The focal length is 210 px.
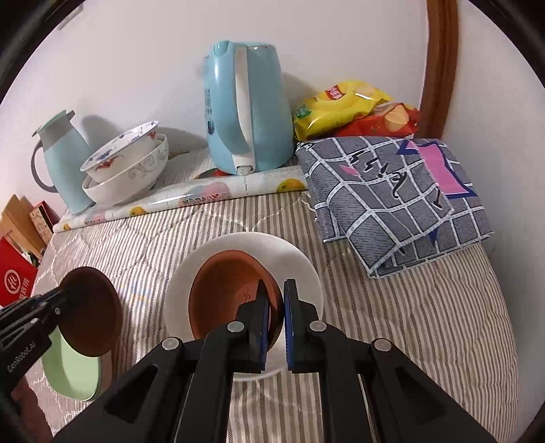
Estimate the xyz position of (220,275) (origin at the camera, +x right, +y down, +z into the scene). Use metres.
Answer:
(-0.036, 0.028, 0.130)

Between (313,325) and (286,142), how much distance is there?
28.9 cm

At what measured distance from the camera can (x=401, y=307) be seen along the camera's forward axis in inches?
7.09

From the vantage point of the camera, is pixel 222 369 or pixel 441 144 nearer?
pixel 222 369

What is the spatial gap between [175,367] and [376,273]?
0.20 meters

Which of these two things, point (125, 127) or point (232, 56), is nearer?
point (232, 56)

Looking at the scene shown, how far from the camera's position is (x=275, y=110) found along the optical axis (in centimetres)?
26.0

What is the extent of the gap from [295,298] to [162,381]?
0.07 m

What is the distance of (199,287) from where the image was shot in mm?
124

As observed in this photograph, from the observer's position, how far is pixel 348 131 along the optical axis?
0.31 metres

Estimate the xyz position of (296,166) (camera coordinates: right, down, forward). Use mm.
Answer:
(27, -94, 288)

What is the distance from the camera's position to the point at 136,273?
23.0cm

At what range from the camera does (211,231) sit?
26.4 cm

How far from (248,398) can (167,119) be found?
489 millimetres

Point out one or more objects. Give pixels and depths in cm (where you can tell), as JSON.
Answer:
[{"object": "terracotta bowl", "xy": [228, 293], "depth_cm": 13.2}, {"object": "folded checked cloth", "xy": [392, 194], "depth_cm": 22.5}, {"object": "green plate", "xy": [75, 375]}, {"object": "white bowl", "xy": [300, 273], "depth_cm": 16.4}]

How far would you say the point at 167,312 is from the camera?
0.14 m

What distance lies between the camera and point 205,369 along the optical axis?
52 millimetres
